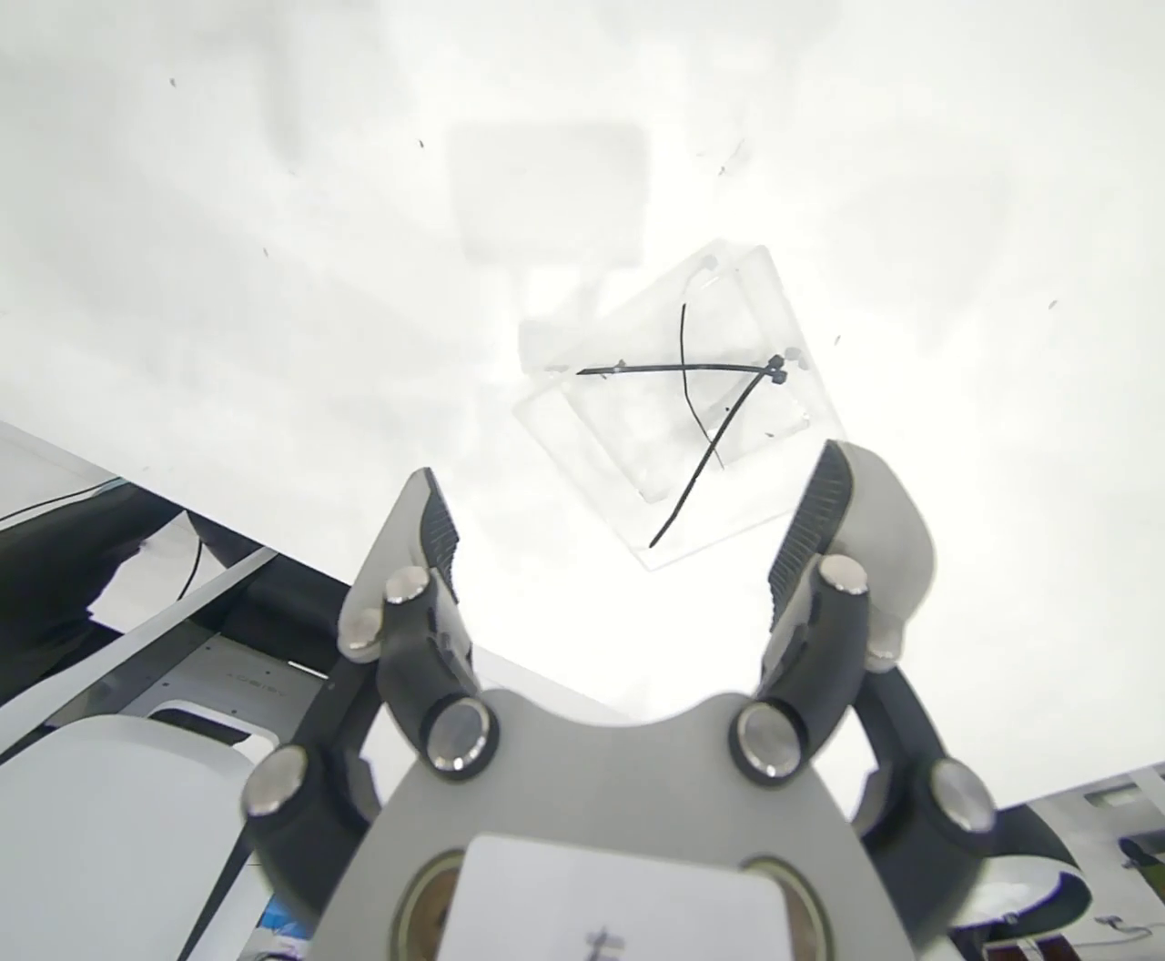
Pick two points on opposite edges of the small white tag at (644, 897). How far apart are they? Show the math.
Real size: about 3.7 cm
Edges: (454, 897), (783, 897)
Size in the image = 783 - 454 = 329 px
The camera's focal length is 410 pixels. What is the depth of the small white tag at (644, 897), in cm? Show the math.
Distance from the camera = focal length * real size / size in the image = 410 * 3.7 / 329 = 4.6 cm
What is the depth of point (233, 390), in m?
0.18
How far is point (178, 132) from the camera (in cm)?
13.6
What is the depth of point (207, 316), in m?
0.17
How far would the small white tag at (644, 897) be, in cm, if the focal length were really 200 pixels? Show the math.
Distance from the camera = focal length * real size / size in the image = 200 * 3.7 / 329 = 2.2 cm
